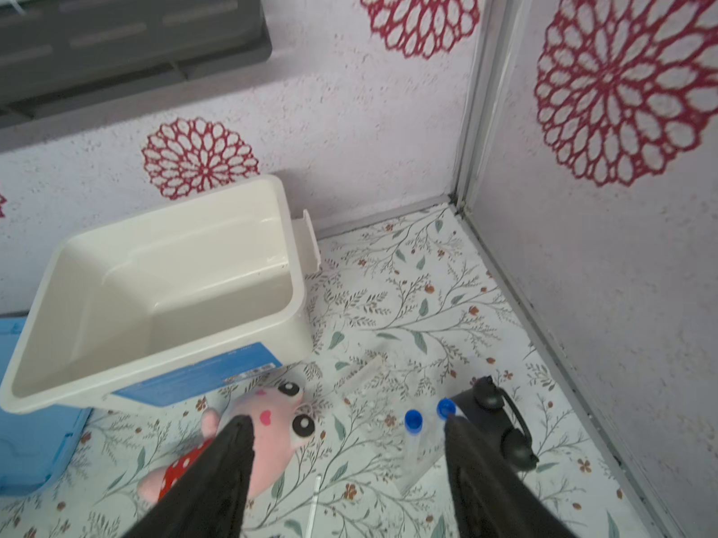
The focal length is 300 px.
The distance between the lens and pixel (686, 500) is 35.3 centimetres.
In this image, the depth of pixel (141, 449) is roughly 41.9 centimetres.
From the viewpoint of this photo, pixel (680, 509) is 36.4 centimetres away.
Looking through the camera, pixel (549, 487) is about 35.9 centimetres away.
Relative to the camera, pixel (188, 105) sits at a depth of 40.3 centimetres.
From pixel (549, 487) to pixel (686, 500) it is 14.6 centimetres.
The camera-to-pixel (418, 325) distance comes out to 47.8 centimetres.
